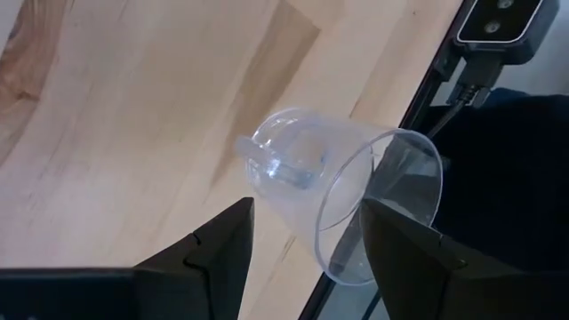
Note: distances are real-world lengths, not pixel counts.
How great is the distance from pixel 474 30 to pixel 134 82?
9.13 inches

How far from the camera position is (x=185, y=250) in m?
0.065

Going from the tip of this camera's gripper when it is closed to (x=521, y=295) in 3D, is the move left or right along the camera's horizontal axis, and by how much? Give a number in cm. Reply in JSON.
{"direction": "right", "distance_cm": 2.5}

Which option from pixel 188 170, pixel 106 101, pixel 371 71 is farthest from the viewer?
pixel 371 71

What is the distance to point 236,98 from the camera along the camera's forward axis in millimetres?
163

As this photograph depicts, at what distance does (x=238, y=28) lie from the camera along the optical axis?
153mm

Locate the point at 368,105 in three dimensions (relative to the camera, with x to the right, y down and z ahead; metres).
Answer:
(0.060, -0.042, 0.210)

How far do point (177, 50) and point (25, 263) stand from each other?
0.126 meters

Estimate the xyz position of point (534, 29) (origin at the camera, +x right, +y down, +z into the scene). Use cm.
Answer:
(16.2, -8.7, 18.6)

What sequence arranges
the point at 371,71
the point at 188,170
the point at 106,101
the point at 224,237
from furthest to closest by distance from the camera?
the point at 371,71 > the point at 188,170 > the point at 106,101 > the point at 224,237

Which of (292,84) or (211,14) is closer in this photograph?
(211,14)

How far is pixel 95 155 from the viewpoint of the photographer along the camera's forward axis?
138 mm

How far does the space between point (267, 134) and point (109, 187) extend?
89 millimetres

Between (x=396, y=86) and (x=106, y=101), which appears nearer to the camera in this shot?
(x=106, y=101)

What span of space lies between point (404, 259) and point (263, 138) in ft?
0.390

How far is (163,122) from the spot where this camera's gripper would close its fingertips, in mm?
93

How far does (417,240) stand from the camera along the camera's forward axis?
7.2 centimetres

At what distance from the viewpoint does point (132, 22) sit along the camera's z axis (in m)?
0.131

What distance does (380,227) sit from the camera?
88mm

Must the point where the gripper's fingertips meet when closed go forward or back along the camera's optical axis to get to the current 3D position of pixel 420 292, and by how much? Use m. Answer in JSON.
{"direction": "back", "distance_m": 0.042}

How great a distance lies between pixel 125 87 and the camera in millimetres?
137

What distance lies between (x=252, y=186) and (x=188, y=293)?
13.4 cm

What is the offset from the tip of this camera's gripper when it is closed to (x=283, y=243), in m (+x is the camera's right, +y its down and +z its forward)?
(-0.012, 0.039, 0.100)

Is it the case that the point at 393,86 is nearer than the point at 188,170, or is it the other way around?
the point at 188,170

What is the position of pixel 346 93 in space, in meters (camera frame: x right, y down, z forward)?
(0.041, -0.047, 0.198)

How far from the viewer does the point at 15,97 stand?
0.119 m

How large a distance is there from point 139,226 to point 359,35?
179 mm
